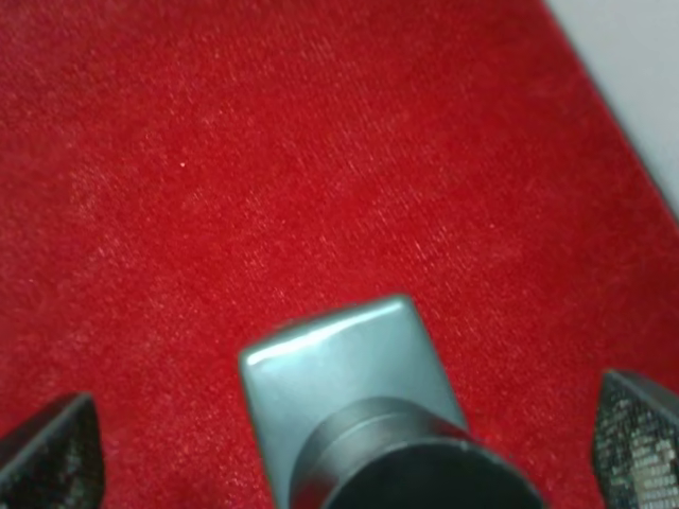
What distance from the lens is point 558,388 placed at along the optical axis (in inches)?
8.20

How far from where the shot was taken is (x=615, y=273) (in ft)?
0.71

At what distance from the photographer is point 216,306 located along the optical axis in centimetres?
20.6

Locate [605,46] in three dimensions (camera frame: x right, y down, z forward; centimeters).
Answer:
(9.1, -7.3, 22.7)

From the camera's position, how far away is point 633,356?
21.3 cm

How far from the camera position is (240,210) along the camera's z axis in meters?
0.21

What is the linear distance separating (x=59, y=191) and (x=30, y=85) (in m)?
0.04

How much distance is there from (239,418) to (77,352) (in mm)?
53

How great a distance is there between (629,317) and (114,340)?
6.52 inches

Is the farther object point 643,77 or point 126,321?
point 643,77

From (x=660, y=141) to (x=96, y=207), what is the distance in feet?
0.63

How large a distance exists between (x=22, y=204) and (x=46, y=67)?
1.78 inches

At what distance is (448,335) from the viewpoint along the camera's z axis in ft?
0.69

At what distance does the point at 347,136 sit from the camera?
8.50 inches

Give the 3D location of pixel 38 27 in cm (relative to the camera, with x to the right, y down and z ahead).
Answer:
(-9.8, -7.4, 21.2)

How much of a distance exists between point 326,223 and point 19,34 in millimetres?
116

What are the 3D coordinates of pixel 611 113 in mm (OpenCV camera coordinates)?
(94, -50, 229)

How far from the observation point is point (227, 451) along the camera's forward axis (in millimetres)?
195

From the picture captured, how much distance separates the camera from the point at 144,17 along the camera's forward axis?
21.6 cm
